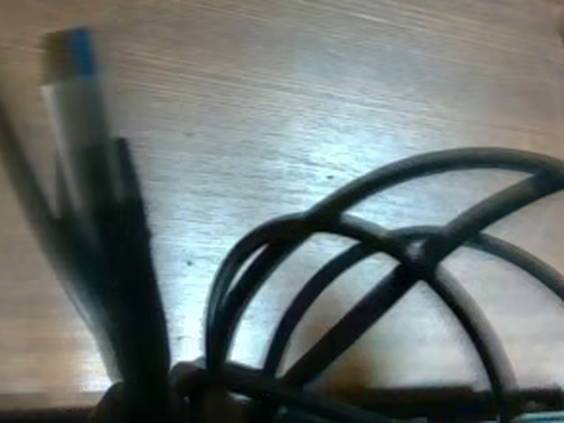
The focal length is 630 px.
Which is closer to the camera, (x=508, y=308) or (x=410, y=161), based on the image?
(x=410, y=161)

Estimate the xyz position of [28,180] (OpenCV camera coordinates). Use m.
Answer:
(-0.127, -0.015, 0.300)

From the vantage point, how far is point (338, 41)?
32.0 cm

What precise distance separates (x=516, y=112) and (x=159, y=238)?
22.3 cm

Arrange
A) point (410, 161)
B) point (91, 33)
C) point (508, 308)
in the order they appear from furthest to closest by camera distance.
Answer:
1. point (508, 308)
2. point (410, 161)
3. point (91, 33)

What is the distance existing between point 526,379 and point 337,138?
0.35 m

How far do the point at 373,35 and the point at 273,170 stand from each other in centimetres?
8.8

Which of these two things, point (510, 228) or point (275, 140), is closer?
point (275, 140)

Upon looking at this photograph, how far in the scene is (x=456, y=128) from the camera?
1.259 feet

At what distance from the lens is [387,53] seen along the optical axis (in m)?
0.34

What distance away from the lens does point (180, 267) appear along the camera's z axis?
37.0 cm

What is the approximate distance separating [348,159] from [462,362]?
253mm

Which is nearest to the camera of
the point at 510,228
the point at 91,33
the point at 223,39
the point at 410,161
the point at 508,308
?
the point at 91,33

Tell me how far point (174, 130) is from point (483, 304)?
29.7 cm

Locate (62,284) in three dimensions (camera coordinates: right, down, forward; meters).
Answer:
(-0.126, 0.042, 0.346)

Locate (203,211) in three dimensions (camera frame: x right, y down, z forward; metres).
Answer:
(-0.045, 0.000, 0.353)

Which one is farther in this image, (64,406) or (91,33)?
(64,406)

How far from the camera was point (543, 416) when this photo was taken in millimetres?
604

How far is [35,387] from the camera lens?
386mm

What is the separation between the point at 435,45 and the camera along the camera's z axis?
13.52 inches

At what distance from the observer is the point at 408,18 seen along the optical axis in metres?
0.33

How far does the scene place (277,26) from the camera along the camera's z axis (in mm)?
302

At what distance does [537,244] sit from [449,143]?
137 millimetres
